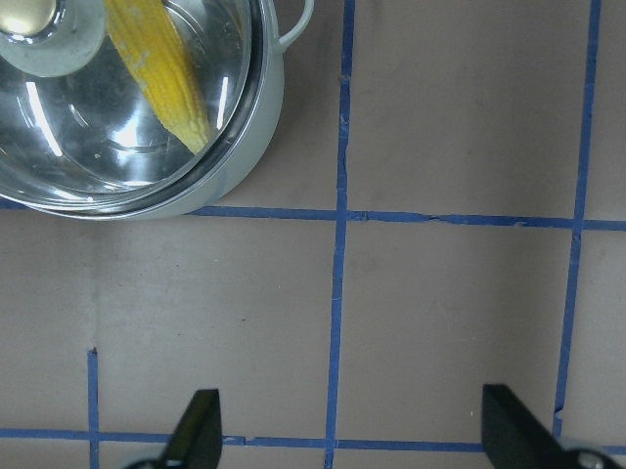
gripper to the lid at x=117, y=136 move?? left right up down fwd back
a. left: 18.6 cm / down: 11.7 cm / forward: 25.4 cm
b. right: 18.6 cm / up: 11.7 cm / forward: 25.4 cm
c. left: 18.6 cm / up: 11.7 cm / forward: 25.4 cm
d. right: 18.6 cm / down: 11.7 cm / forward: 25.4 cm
c
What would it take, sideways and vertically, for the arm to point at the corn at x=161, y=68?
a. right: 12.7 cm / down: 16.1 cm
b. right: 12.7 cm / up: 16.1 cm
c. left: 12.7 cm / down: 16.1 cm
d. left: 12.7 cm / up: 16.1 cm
d
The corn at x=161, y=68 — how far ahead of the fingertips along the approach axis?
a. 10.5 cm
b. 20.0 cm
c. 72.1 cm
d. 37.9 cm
b
